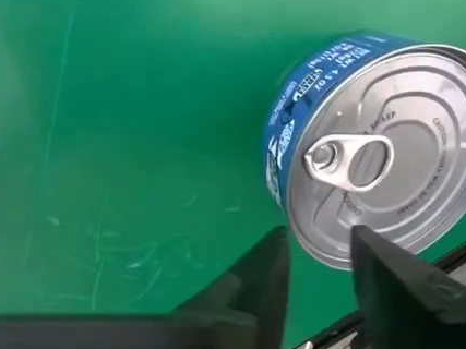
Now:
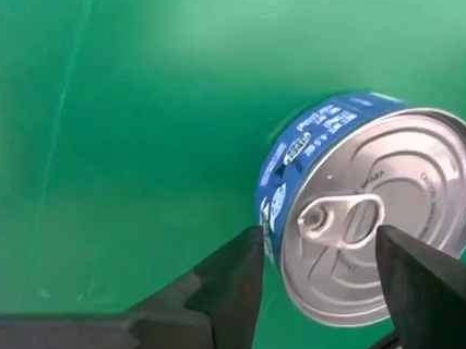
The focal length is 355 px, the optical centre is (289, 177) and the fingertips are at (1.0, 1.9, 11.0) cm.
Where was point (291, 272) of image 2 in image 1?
[297, 211]
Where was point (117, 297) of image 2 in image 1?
[124, 231]
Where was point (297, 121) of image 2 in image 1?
[308, 60]
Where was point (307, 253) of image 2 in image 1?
[313, 192]
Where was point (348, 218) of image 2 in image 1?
[357, 159]
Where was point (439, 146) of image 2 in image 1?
[454, 90]
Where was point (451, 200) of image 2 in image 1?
[463, 149]
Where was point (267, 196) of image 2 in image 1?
[276, 134]
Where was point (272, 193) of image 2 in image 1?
[280, 130]
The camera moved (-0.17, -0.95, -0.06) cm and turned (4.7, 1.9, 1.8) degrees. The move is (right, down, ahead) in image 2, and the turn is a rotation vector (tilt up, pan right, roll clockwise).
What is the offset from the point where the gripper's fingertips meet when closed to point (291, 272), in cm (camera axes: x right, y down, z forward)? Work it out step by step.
In image 1: (297, 211)
Lens distortion: small
With the camera's turn undone = (297, 211) rotated by (-4.7, -1.9, -1.8) degrees = (287, 241)
Disparity in y = 241 - 272 = -31 px
Pixels from centre = 241 - 177 = 64 px
Depth = (focal length × move down - pixels from centre × move ahead) / disparity = (355 × (-0.95) - 64 × (-0.06)) / (-31) = (-337.25 - (-3.84)) / (-31) = -333.41 / (-31) = 10.8 cm
Right of the camera = (x - centre x) × depth / focal length = (291 - 289) × 10.8 / 355 = 0.1 cm
Down from the camera = (y - centre y) × depth / focal length = (272 - 177) × 10.8 / 355 = 2.9 cm
From the fingertips = (right, down, depth) - fingertips = (0.1, 2.9, 10.8) - (1.0, 1.9, 11.0) = (-0.9, 1.0, -0.2) cm
If I closed now, would that point be between the fingertips? yes
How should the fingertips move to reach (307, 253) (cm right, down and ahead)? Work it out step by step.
In image 1: (313, 192)
Lens distortion: small
With the camera's turn undone = (313, 192) rotated by (-4.7, -1.9, -1.8) degrees = (302, 221)
Disparity in y = 221 - 253 = -32 px
Pixels from centre = 221 - 177 = 44 px
Depth = (focal length × move down - pixels from centre × move ahead) / disparity = (355 × (-0.95) - 44 × (-0.06)) / (-32) = (-337.25 - (-2.64)) / (-32) = -334.61 / (-32) = 10.5 cm
Right of the camera = (x - centre x) × depth / focal length = (307 - 289) × 10.5 / 355 = 0.5 cm
Down from the camera = (y - centre y) × depth / focal length = (253 - 177) × 10.5 / 355 = 2.2 cm
From the fingertips = (right, down, depth) - fingertips = (0.5, 2.2, 10.5) - (1.0, 1.9, 11.0) = (-0.5, 0.3, -0.5) cm
If I closed now, would that point be between the fingertips? yes
